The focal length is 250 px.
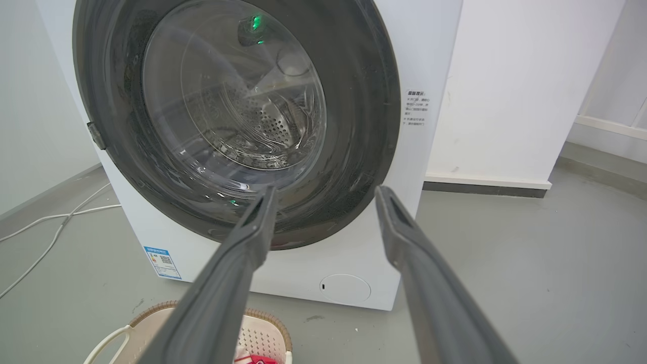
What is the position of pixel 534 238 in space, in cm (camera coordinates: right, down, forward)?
(70.1, 19.6, 79.5)

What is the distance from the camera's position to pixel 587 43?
693 millimetres

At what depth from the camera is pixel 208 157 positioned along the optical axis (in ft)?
1.619

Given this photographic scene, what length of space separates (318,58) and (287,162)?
20.2cm

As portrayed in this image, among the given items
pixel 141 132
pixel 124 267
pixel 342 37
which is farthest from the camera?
pixel 124 267

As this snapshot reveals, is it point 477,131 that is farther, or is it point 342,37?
point 477,131

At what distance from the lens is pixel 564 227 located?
0.826m

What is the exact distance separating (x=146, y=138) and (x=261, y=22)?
290mm

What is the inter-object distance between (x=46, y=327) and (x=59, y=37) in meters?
0.692

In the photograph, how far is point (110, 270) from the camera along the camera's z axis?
745mm

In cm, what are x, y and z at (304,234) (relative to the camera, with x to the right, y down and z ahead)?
(-3.1, 10.1, 45.3)

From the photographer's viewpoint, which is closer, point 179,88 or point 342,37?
point 342,37

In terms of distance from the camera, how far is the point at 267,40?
364mm

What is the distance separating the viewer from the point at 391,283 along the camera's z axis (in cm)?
54.1

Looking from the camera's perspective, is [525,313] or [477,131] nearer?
[525,313]

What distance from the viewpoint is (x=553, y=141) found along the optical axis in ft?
2.810

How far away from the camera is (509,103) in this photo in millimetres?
824

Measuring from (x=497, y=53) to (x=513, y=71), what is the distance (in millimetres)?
82

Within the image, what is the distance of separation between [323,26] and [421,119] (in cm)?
17.9

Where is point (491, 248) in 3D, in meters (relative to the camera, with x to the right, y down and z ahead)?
(0.535, 0.219, 0.769)

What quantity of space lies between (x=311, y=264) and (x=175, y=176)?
0.332 metres

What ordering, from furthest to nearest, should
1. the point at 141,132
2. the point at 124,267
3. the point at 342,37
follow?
the point at 124,267, the point at 141,132, the point at 342,37

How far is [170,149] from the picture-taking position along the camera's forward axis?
1.517ft
